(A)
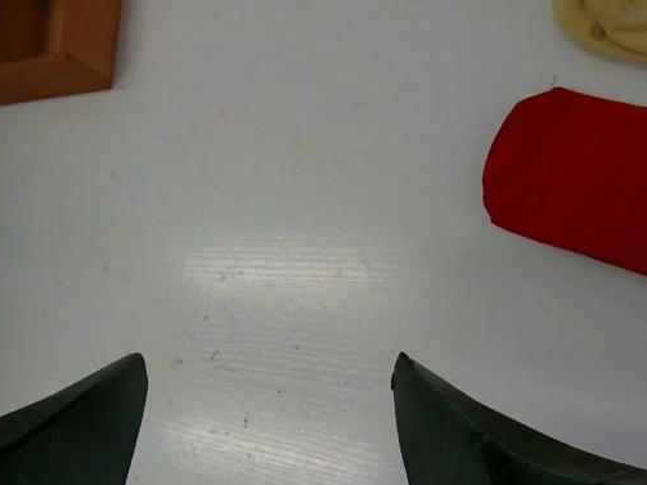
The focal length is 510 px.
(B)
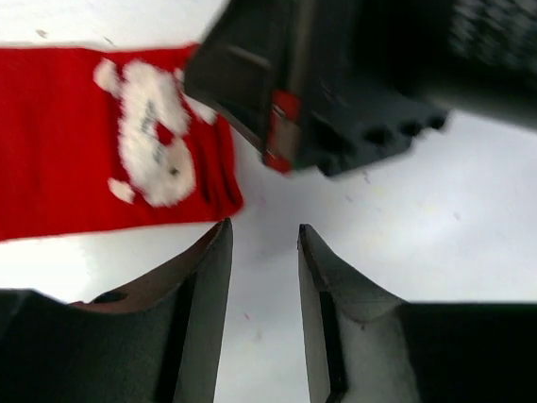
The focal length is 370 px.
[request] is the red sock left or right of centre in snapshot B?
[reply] Left.
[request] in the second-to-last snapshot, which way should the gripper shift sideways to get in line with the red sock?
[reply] Right.
